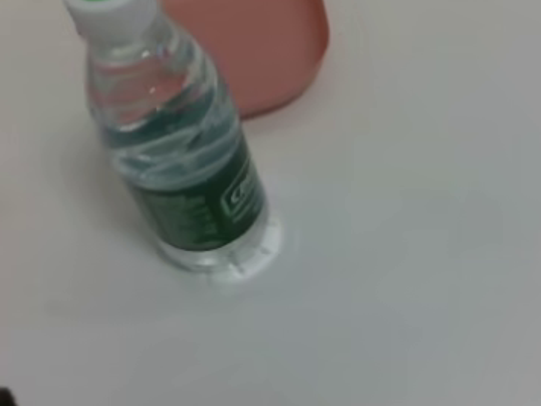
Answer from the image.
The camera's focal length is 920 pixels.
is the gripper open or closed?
can't tell from this view
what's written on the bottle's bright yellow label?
the label is actually dark green, with white lettering too blurry to read clearly.
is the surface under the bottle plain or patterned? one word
plain
Determine the distance from the spot at column 517, row 218 to the bottle at pixel column 177, row 145. Report lengths in cm.
I'd say 16.4 cm.
